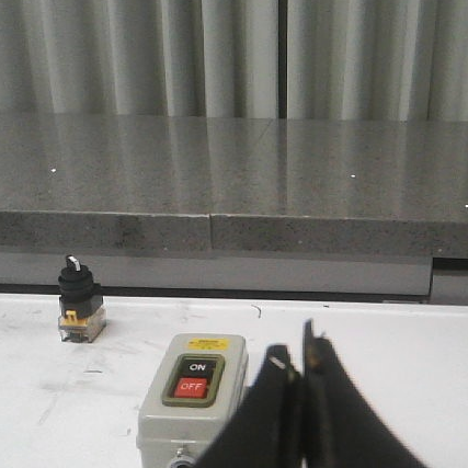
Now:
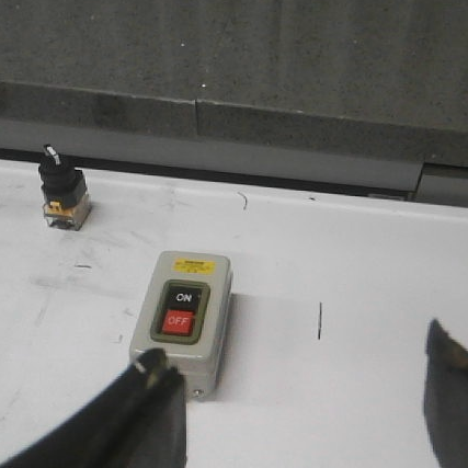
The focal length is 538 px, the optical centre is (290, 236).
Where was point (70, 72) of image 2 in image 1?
[96, 203]
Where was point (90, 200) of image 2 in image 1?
[105, 317]
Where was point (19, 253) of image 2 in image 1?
[29, 364]
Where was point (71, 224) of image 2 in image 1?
[85, 337]
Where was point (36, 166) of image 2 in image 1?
[55, 296]
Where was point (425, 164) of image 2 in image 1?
[434, 262]
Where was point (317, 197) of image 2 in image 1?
[331, 305]
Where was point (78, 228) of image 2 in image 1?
[91, 341]
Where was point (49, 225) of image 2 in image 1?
[63, 339]
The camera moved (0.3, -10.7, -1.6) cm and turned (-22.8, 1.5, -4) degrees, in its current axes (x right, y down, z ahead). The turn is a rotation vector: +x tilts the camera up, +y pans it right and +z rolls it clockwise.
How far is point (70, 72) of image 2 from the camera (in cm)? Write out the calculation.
Same point in image 1: (96, 203)
Lens distortion: small
With the camera's turn undone = (96, 203) rotated by (22.8, -1.5, 4) degrees = (67, -48)
Parallax in y = -48 - 72 = -120 px
Pixels from centre = -48 - 236 = -284 px
Depth = (focal length * move down - pixels from centre * move ahead) / parallax = (538 * (-10.7) - (-284) * (-1.6)) / (-120) = (-5756.6 - 454.4) / (-120) = -6211 / (-120) = 51.8 cm
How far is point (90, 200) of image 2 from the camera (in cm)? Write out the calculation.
Same point in image 1: (105, 317)
Lens distortion: small
With the camera's turn undone = (105, 317) rotated by (22.8, -1.5, 4) degrees = (86, 85)
Parallax in y = 85 - 200 = -115 px
Pixels from centre = 85 - 236 = -151 px
Depth = (focal length * move down - pixels from centre * move ahead) / parallax = (538 * (-10.7) - (-151) * (-1.6)) / (-115) = (-5756.6 - 241.6) / (-115) = -5998.2 / (-115) = 52.2 cm
